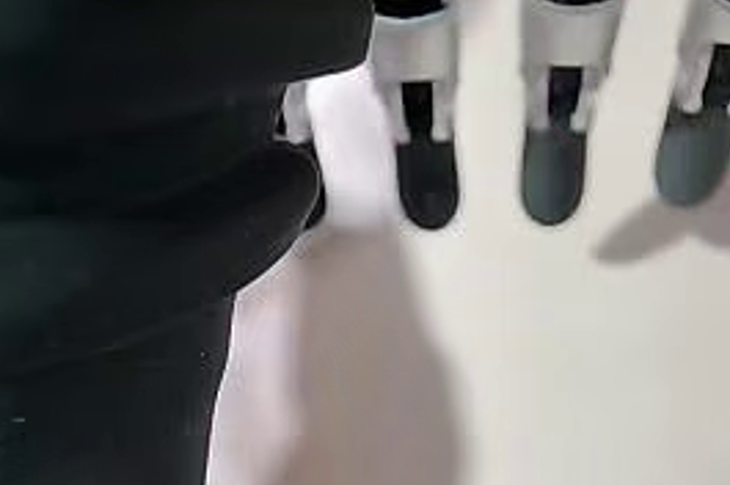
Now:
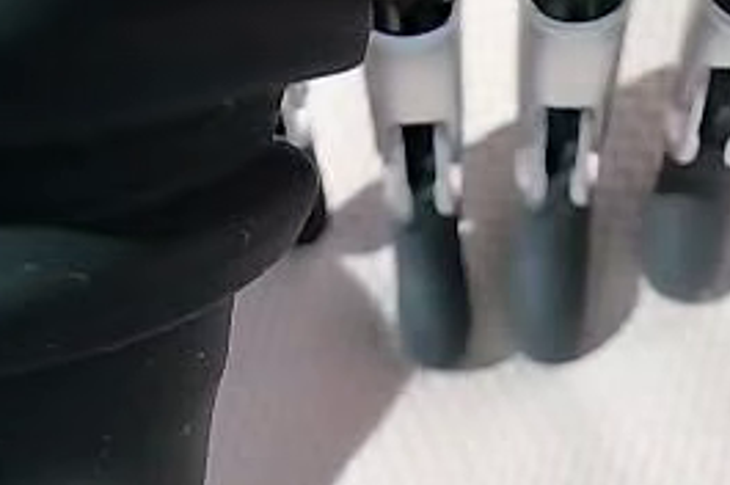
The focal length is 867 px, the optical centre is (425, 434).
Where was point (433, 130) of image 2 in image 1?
moved
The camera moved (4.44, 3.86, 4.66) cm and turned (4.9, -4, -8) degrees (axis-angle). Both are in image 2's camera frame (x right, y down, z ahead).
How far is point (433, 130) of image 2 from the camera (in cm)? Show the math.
Match in image 1: it moved, so can't triangulate
Depth by eye ≈ 13.8 cm
